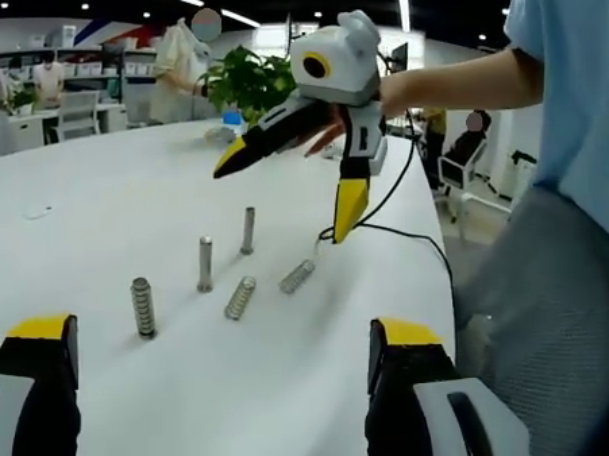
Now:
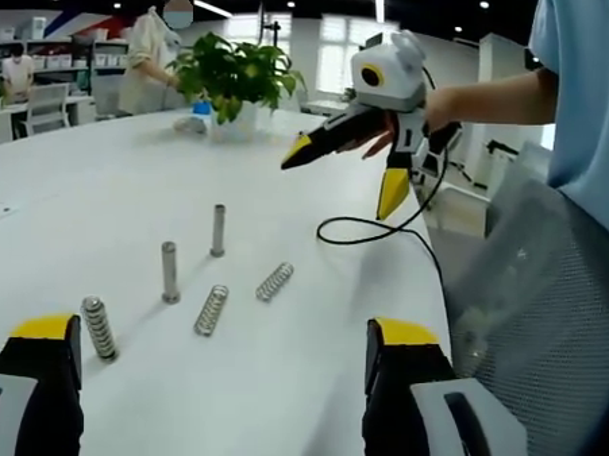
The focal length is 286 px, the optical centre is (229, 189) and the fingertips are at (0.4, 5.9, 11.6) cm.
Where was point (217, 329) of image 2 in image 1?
[244, 317]
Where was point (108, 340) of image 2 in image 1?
[150, 319]
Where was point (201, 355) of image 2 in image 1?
[228, 341]
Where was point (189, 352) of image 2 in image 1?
[218, 337]
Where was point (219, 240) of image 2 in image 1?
[249, 239]
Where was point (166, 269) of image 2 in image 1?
[202, 260]
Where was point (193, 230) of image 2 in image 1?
[221, 231]
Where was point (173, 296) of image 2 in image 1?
[206, 285]
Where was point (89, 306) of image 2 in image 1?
[138, 286]
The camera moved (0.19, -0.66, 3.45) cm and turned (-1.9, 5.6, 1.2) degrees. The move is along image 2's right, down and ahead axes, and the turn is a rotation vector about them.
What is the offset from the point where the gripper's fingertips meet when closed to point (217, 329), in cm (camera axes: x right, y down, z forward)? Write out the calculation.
Same point in image 1: (244, 317)
Lens distortion: too large to triangulate
Estimated depth ~ 21.1 cm
Right of the camera ~ -0.9 cm
Down from the camera ~ 11.3 cm
Offset = (right, down, depth) - fingertips = (-0.9, 11.3, 21.1) - (0.4, 5.9, 11.6) = (-1.3, 5.4, 9.5) cm
Between the fingers? no
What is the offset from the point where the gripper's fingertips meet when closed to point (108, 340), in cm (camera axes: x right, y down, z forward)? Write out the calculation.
Same point in image 1: (150, 319)
Lens distortion: too large to triangulate
Estimated depth ~ 16.3 cm
Right of the camera ~ -8.2 cm
Down from the camera ~ 10.3 cm
Offset = (right, down, depth) - fingertips = (-8.2, 10.3, 16.3) - (0.4, 5.9, 11.6) = (-8.6, 4.4, 4.7) cm
Between the fingers? no
